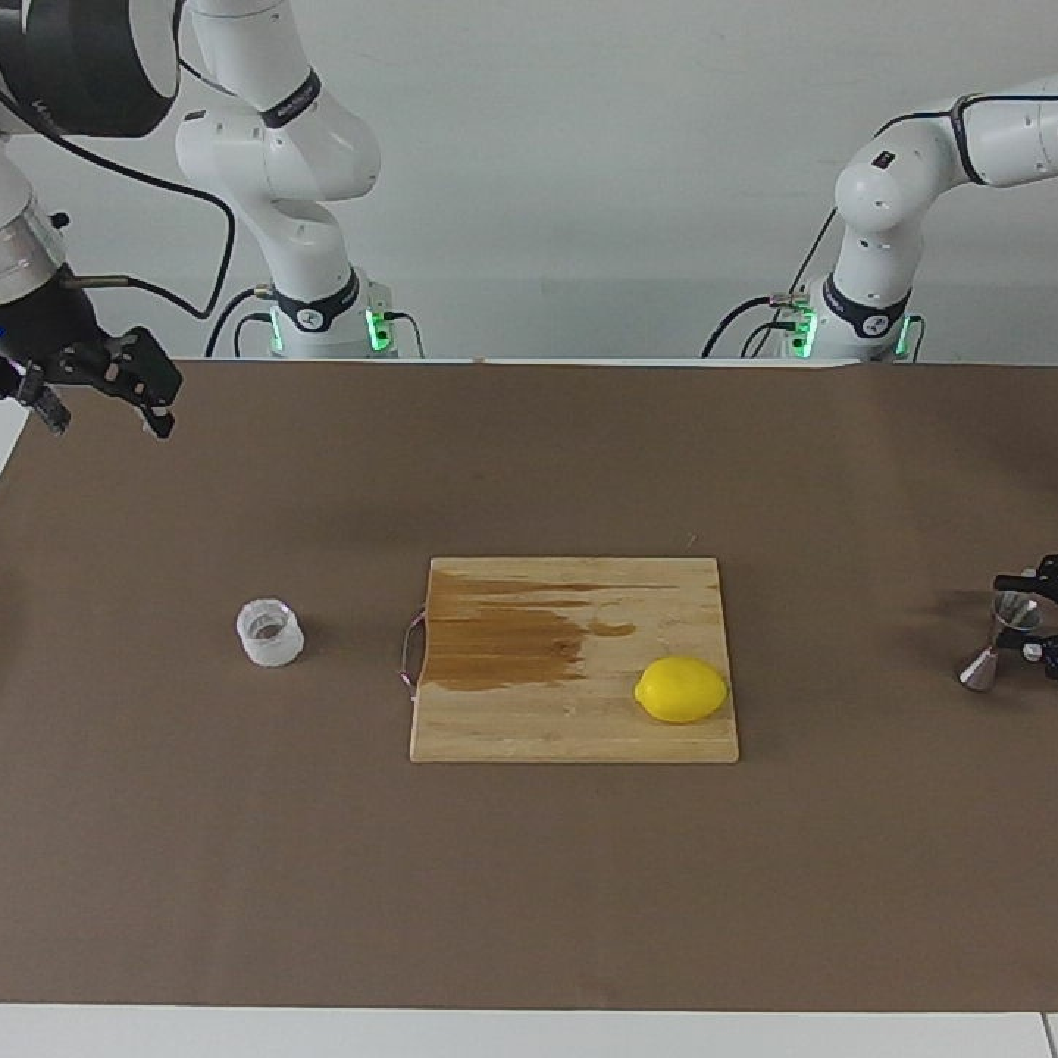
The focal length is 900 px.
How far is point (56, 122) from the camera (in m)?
0.568
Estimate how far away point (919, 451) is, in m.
1.152
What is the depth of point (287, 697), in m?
0.948
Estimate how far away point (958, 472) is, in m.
1.137
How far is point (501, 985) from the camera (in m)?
0.790
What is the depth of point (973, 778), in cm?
90.3
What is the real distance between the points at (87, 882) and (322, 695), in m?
0.266
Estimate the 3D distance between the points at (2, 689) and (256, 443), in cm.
40.1
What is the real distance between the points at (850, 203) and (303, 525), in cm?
77.6
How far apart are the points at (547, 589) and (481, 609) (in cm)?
7.7
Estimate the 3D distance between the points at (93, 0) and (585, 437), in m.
0.733
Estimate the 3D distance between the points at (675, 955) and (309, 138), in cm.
97.9
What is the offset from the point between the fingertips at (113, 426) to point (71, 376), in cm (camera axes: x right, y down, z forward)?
0.9, -2.8, -7.9
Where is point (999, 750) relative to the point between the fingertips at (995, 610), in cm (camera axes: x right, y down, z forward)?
1.2, 14.4, 1.5
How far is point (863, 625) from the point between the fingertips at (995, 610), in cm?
14.7
